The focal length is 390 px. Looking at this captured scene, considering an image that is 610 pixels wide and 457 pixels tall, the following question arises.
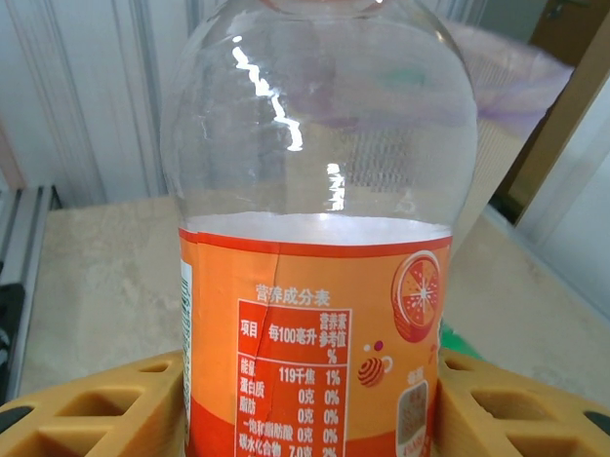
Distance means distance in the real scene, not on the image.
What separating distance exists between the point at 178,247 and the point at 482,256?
0.472m

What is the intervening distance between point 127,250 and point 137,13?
0.331 metres

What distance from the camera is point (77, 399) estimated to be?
6.9cm

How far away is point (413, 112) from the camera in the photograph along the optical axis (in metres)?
0.054

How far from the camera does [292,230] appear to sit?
5.2 cm

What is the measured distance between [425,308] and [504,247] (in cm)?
65.9

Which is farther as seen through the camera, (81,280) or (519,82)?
(81,280)

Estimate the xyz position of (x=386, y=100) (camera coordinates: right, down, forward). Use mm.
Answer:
(11, -18, 53)

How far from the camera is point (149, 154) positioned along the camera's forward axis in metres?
0.660

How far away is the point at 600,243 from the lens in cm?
61.8

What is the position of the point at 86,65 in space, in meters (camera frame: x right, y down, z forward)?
(-0.313, -0.233, 0.542)

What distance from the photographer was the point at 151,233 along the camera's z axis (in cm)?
57.4

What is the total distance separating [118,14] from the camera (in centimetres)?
51.7

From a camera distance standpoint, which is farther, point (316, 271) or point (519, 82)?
point (519, 82)

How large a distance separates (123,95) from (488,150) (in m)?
0.522

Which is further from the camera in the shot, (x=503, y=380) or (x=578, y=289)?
(x=578, y=289)

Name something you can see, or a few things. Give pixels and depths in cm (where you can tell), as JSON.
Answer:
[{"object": "pink mesh bin", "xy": [519, 68]}, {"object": "orange label", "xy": [314, 317], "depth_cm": 5.2}]

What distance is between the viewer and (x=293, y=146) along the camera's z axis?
0.054 metres
